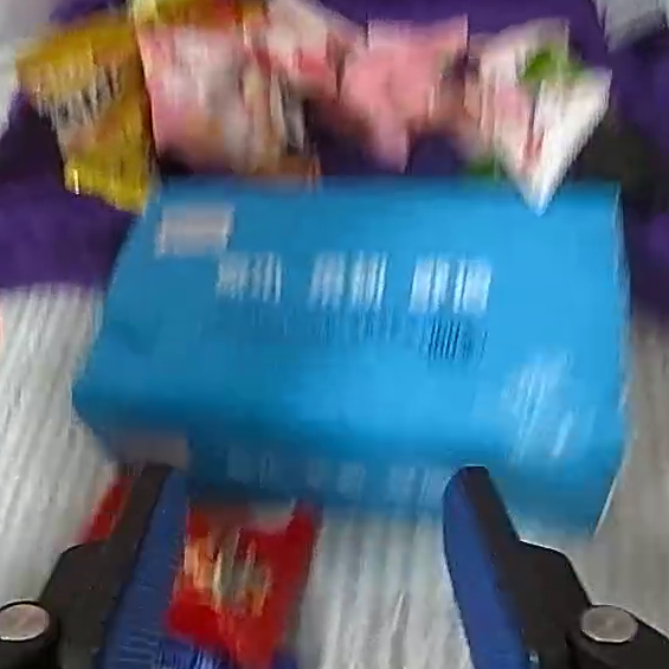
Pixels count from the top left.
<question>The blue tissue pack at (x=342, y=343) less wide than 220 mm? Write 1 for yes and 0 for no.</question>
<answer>1</answer>
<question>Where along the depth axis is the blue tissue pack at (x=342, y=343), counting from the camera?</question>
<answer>Somewhere near 192 mm.</answer>
